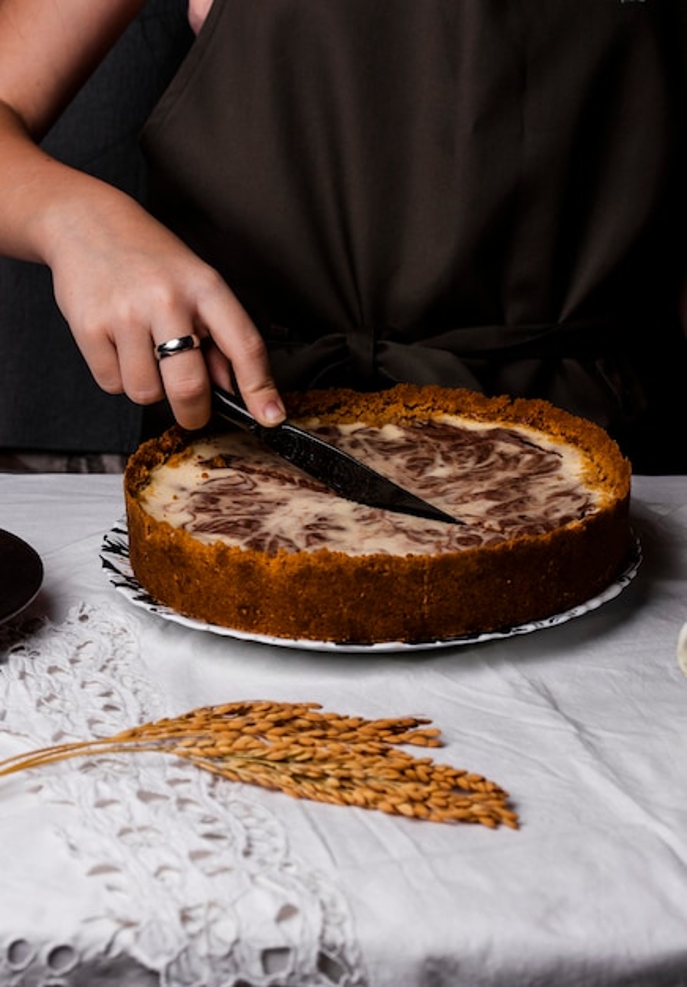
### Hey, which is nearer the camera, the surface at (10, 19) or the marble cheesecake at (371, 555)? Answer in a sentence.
In this photo, of the surface at (10, 19) and the marble cheesecake at (371, 555), the one closer to the camera is the marble cheesecake at (371, 555).

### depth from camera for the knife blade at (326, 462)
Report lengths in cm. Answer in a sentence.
The knife blade at (326, 462) is at a depth of 98.8 cm.

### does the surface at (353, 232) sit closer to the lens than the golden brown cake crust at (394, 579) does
no

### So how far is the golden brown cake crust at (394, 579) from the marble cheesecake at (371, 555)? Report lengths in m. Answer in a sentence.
Taking depth into account, the golden brown cake crust at (394, 579) and the marble cheesecake at (371, 555) are 0.016 m apart.

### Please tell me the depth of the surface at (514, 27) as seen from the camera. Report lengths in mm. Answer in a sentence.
In this image, the depth of the surface at (514, 27) is roughly 1191 mm.

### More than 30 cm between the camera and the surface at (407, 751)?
yes

